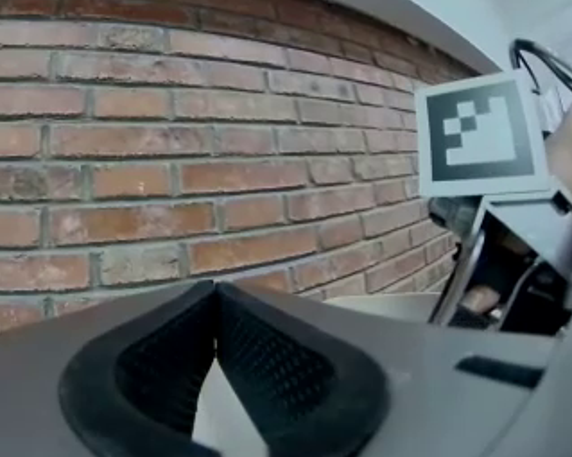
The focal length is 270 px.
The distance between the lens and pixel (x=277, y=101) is 18.3 in.
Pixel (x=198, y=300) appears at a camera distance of 4.0 in.
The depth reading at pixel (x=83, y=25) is 10.0 in.
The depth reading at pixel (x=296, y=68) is 19.5 in.
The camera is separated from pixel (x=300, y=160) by 19.5 in.
